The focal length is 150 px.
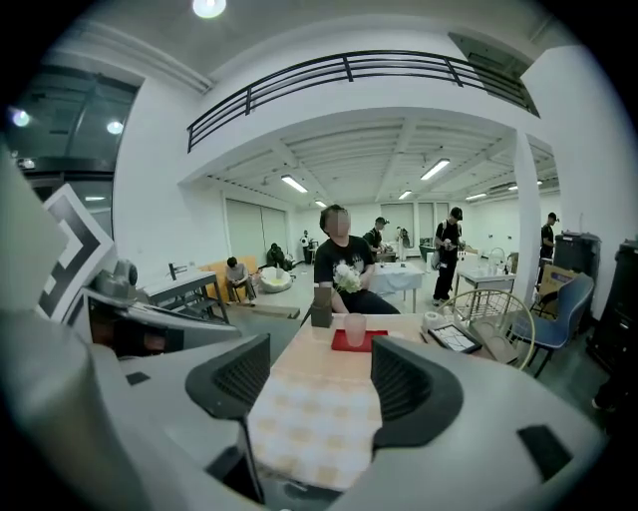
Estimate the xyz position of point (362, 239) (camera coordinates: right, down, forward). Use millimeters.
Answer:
(339, -164, 1162)

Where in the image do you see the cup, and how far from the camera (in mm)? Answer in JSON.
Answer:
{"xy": [355, 328], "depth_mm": 452}

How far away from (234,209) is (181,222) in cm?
146.2

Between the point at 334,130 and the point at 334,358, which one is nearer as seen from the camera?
the point at 334,358

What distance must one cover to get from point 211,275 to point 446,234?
10.383ft

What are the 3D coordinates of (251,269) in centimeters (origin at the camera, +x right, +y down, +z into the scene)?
(-176.6, 26.8, 371.4)

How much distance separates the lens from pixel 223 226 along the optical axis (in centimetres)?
305.7

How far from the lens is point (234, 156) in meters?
1.722

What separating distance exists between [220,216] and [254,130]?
2.180 metres

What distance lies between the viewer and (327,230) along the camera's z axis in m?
1.065

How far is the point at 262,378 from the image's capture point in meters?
0.074

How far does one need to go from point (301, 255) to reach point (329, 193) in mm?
2483

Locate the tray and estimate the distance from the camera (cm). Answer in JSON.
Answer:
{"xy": [341, 345], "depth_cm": 46.9}

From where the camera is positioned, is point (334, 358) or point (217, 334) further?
point (334, 358)

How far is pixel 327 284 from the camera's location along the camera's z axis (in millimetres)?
1012

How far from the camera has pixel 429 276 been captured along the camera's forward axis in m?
3.379

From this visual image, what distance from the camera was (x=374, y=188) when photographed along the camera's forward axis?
455.8 cm

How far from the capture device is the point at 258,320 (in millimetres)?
1911

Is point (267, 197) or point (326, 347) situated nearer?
point (326, 347)
